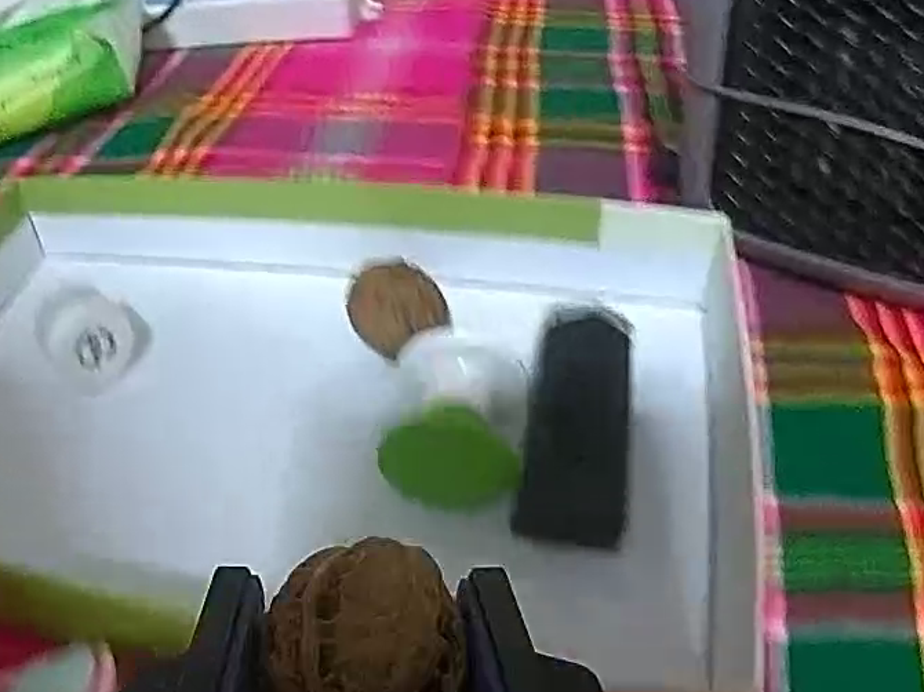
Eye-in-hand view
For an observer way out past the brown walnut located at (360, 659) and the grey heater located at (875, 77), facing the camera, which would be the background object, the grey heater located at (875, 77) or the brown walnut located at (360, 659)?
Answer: The brown walnut.
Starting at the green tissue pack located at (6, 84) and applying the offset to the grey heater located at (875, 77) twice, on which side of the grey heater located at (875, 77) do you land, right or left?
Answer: Right.
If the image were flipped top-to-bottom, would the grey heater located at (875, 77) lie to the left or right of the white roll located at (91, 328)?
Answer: Right.
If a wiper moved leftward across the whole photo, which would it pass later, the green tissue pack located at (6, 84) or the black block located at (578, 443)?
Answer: The green tissue pack.
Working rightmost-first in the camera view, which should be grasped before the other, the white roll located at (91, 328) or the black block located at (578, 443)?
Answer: The black block.
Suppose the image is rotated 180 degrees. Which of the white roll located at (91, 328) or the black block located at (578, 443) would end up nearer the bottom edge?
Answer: The white roll.
